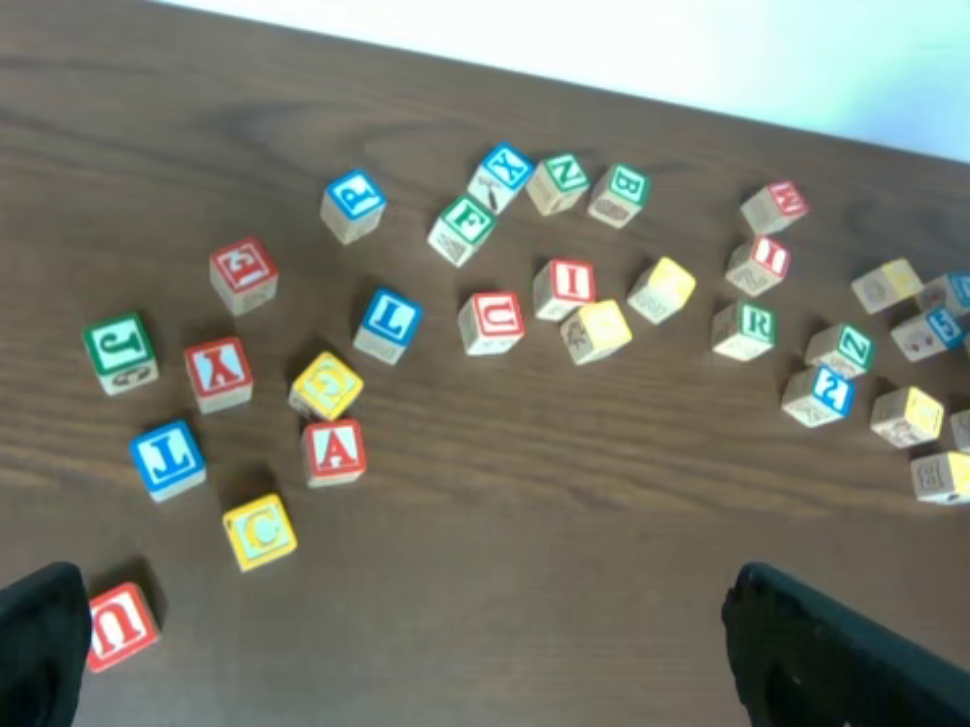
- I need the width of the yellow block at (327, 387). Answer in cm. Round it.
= 3
